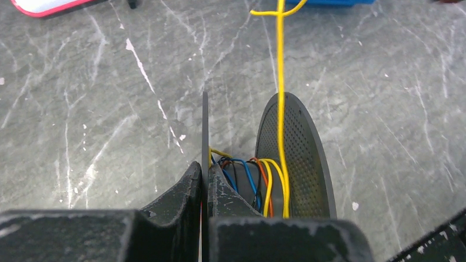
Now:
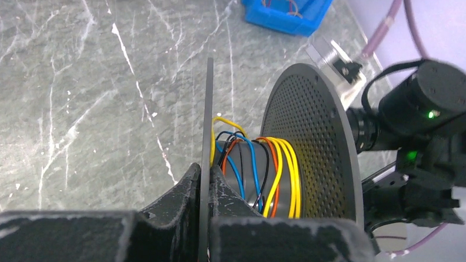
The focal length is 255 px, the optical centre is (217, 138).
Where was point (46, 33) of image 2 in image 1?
[58, 64]
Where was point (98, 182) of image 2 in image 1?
hidden
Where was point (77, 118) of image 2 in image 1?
[95, 154]
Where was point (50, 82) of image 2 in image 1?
[64, 118]
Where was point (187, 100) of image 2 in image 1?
[221, 113]
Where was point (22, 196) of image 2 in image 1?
hidden
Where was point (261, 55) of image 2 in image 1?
[310, 40]
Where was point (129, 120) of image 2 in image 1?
[153, 149]
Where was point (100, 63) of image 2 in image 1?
[115, 86]
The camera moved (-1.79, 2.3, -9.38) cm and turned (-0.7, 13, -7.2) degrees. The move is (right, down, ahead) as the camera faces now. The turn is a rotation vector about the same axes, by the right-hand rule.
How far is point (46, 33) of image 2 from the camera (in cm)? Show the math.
In image 1: (58, 64)
Lens distortion: small
With the camera's turn undone = (58, 64) rotated by (0.7, -13, 7.2) degrees = (-24, 19)
Disparity in x = -24 − 46 = -70 px
Pixels from centre = -24 − 217 = -241 px
Depth = (focal length × move right − pixels from centre × move ahead) ÷ disparity = (255 × (-1.79) − (-241) × (-9.38)) ÷ (-70) = (-456.45 − 2260.58) ÷ (-70) = -2717.03 ÷ (-70) = 38.8 cm
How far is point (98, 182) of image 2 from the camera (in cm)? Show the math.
In image 1: hidden, so can't triangulate
Depth by eye ≈ 35.9 cm
